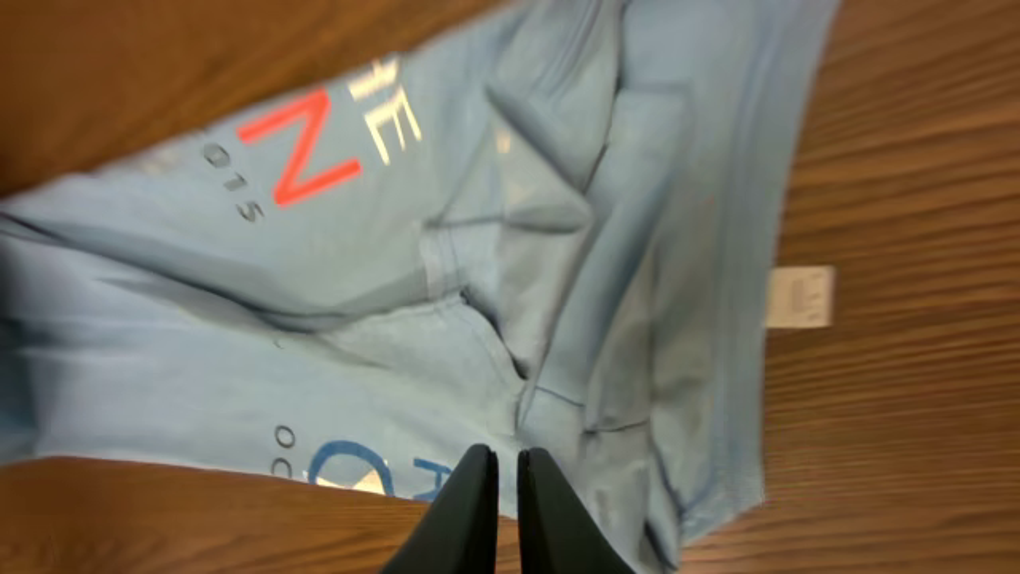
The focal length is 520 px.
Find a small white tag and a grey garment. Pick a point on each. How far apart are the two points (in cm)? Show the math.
Small white tag: at (802, 284), depth ≈ 21.5 cm
Grey garment: at (501, 294), depth ≈ 23.0 cm
Offset in the image plane ≈ 12.6 cm
Depth offset = 23.0 - 21.5 = 1.5 cm
Straight-line distance = sqrt(offset in the image plane^2 + depth offset^2) = sqrt(12.6^2 + 1.5^2) = 12.7 cm
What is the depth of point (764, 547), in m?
0.251
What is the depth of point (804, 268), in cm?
21.3
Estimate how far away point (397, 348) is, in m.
0.251
